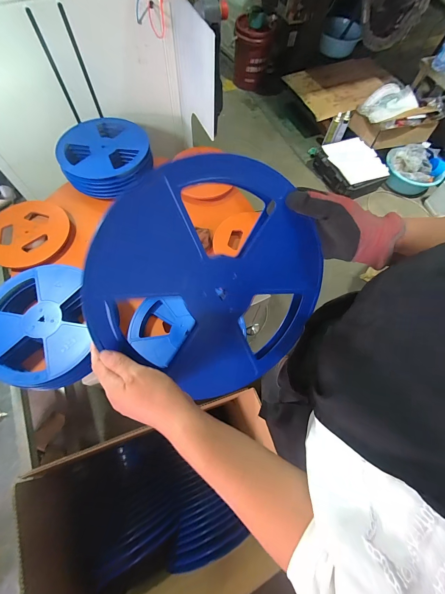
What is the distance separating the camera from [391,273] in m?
0.264

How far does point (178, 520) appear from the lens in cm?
72.2

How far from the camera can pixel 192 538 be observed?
2.303 ft

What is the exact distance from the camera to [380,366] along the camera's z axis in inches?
8.43

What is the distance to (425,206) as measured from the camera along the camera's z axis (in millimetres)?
1738

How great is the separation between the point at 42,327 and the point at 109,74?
94.3 centimetres

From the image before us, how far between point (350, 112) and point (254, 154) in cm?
67.1

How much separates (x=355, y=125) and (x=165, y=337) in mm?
1818

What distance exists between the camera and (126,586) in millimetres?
720

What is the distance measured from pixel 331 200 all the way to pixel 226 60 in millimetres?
2534

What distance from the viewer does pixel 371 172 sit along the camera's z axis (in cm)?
160.9

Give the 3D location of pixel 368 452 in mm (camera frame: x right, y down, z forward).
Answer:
(105, 111, 188)

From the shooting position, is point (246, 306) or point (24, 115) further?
point (24, 115)

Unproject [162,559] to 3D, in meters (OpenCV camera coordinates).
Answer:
(-0.176, 0.768, 0.770)

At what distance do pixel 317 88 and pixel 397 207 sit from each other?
1033mm

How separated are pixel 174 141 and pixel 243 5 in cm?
157.4

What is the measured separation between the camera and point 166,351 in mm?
715

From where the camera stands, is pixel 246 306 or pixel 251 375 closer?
pixel 246 306

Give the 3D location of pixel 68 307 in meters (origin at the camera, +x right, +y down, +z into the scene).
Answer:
(-0.410, 0.028, 0.698)

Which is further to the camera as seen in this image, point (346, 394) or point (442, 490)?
point (346, 394)

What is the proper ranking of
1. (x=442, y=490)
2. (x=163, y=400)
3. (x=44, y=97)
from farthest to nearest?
(x=44, y=97) > (x=163, y=400) > (x=442, y=490)

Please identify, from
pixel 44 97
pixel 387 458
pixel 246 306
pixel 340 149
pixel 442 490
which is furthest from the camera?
pixel 340 149

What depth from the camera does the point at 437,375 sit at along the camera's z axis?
175mm
